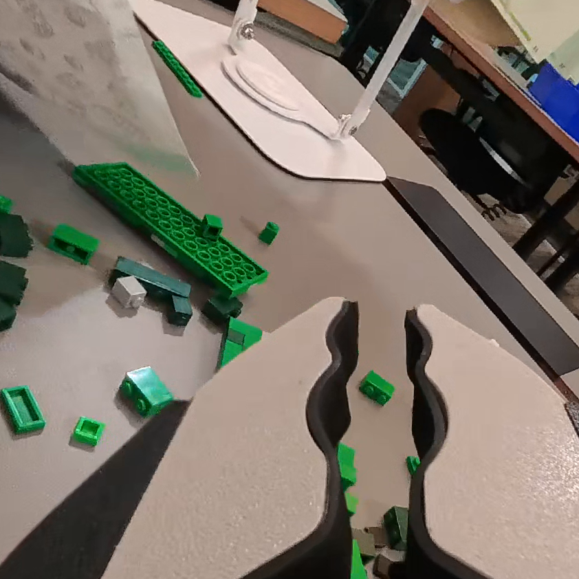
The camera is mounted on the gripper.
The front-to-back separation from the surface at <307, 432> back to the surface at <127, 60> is 13.0 cm.
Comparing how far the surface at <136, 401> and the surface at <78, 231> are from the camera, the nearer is the surface at <136, 401>.
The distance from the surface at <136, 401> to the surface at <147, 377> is 1.0 cm.
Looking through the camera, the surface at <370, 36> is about 214.2 cm away.
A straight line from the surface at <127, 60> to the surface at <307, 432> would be 17.3 cm long.
